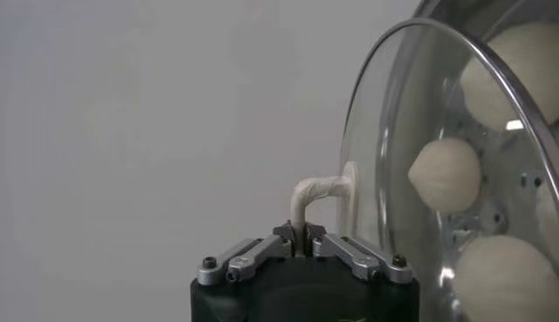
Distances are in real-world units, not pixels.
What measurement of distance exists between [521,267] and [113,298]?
1.917 feet

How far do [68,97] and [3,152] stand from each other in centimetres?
14.7

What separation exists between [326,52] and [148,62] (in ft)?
1.00

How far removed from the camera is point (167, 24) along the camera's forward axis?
48.6 cm

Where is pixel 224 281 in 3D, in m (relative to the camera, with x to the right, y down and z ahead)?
(-0.031, 0.064, 0.154)

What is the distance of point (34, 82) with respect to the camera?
0.48 meters

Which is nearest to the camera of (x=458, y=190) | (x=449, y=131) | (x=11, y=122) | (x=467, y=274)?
(x=467, y=274)

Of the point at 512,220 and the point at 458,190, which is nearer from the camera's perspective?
the point at 512,220

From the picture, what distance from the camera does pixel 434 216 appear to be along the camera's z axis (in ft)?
1.04

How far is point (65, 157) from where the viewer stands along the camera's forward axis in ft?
1.61

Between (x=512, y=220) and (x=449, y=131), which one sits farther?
(x=449, y=131)

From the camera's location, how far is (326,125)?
0.50 m

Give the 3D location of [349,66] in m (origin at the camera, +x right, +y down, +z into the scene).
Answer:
(0.120, -0.165, 0.497)

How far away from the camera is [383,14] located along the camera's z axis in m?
0.49

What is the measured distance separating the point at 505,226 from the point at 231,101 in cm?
40.7

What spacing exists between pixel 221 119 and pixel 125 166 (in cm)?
18.6

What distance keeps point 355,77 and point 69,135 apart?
504 millimetres

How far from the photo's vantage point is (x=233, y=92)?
1.623 feet

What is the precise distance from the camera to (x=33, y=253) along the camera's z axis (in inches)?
19.61

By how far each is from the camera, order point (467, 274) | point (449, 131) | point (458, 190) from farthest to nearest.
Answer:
point (449, 131) > point (458, 190) > point (467, 274)

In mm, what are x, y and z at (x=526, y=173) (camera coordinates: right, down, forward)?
(192, 9, 222)

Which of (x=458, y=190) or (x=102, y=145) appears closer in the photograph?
(x=458, y=190)

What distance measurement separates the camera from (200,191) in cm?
50.2
